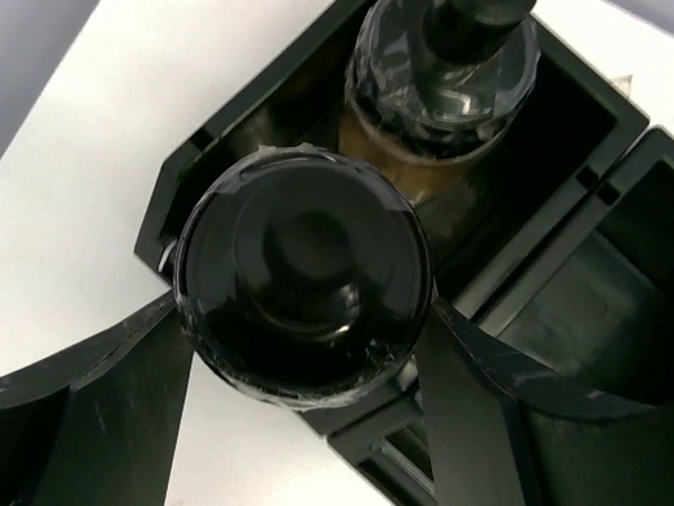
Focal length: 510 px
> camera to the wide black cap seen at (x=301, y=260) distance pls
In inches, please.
~4.3 inches
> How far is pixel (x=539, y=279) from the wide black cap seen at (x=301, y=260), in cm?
~11.2 centimetres
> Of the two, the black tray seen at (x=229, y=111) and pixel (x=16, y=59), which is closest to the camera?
the black tray seen at (x=229, y=111)
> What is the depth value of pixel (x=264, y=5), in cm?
~27.4 centimetres
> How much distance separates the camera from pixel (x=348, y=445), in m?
~0.213 metres
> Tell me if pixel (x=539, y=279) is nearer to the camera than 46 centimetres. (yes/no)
yes
